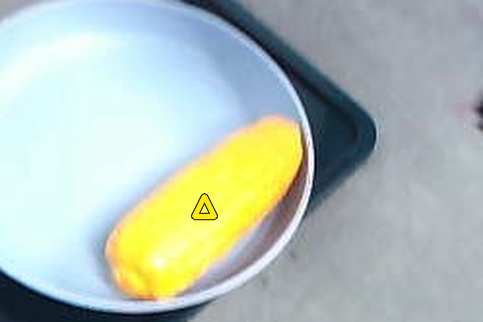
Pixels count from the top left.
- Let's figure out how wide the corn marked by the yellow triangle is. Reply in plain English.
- Edge to edge, the corn marked by the yellow triangle spans 5.1 centimeters.
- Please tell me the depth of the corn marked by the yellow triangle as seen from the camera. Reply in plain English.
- The corn marked by the yellow triangle sits 45.8 centimeters from the camera.
